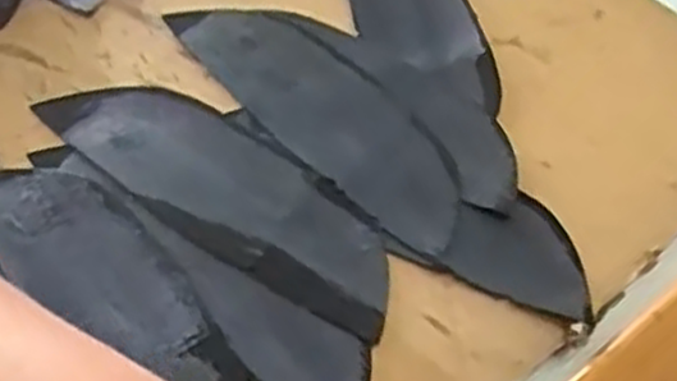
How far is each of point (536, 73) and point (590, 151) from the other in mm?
44

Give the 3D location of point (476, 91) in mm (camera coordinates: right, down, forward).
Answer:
(54, -38, 374)

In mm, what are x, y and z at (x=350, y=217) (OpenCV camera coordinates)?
(4, 10, 331)

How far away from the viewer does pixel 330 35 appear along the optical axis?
39.4cm

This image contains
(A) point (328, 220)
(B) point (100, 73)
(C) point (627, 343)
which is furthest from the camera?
(B) point (100, 73)

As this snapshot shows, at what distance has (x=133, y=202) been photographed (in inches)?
13.07

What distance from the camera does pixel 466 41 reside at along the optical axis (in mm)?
390

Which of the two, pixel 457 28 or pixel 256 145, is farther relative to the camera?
pixel 457 28

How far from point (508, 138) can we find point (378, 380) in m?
0.113

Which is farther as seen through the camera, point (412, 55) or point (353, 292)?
point (412, 55)

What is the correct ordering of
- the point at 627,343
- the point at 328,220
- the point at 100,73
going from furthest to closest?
1. the point at 100,73
2. the point at 328,220
3. the point at 627,343

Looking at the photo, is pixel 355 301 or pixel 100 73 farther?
pixel 100 73

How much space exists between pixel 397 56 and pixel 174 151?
100 mm

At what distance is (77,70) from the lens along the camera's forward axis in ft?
1.221

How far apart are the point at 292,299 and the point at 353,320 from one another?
0.069 ft

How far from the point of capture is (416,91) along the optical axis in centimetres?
37.3

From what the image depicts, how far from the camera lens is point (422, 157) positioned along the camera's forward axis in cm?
34.9

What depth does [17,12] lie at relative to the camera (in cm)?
38.7

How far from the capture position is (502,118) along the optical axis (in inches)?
14.31

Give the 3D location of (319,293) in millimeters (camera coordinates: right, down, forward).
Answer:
(-6, 33, 309)

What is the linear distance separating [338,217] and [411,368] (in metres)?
0.063

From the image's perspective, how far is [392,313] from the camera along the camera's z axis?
0.306 meters
